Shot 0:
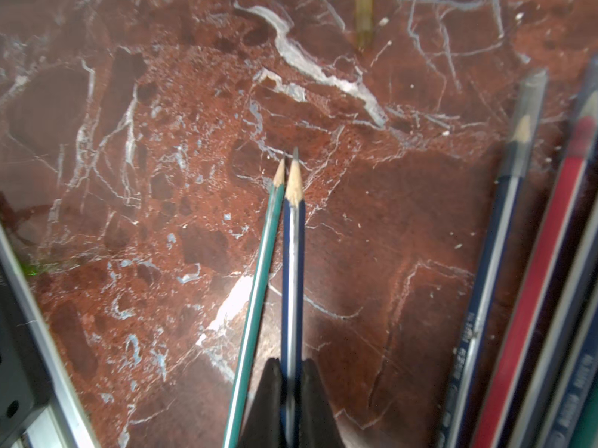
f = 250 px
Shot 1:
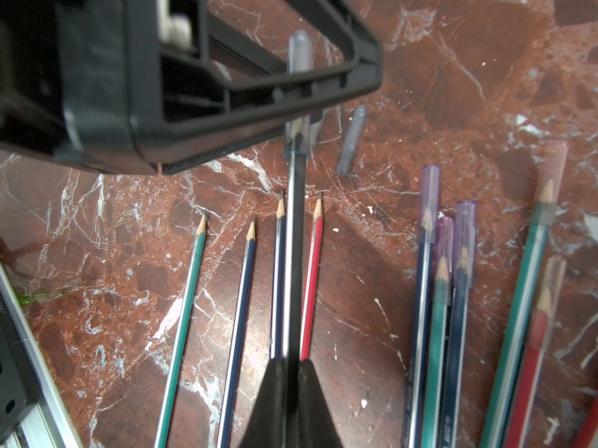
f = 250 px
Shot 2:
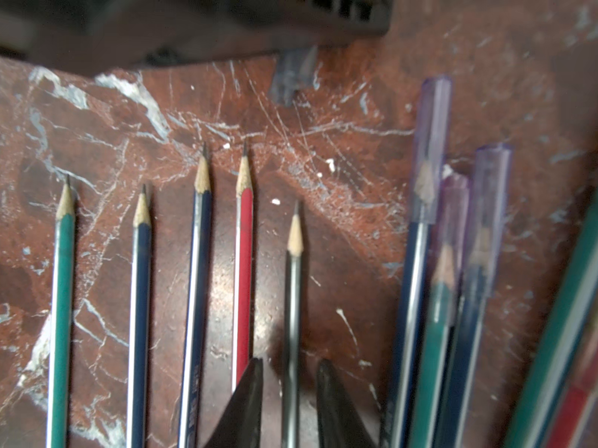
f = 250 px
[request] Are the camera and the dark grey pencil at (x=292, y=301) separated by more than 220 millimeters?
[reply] No
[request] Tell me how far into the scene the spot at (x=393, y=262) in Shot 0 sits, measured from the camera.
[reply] 119 millimeters
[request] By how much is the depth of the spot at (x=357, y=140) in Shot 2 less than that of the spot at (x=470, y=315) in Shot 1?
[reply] 48 millimeters
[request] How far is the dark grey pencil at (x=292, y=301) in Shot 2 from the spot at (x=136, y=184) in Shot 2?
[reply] 85 millimeters
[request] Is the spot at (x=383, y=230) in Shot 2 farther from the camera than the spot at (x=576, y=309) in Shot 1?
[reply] No
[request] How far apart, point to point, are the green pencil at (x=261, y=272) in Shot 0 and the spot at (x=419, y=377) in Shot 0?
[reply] 82 millimeters
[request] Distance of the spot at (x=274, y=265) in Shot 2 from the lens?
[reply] 104 millimeters
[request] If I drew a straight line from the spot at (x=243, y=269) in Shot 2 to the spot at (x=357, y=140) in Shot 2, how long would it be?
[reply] 64 millimeters
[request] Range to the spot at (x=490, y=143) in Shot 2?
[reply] 91 millimeters
